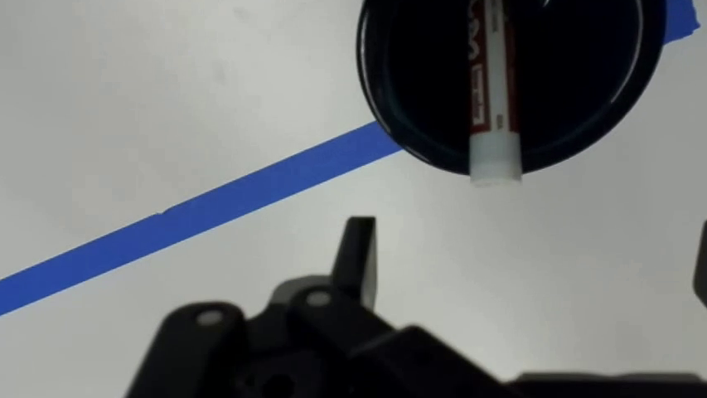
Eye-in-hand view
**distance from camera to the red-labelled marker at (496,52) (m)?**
0.206 m

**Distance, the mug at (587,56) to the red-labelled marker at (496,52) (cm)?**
3.9 cm

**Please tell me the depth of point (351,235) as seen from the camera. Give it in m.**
0.145 m

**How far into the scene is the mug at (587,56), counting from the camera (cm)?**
21.7 cm

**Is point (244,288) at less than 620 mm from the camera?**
yep

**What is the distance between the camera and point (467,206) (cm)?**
35.8 cm

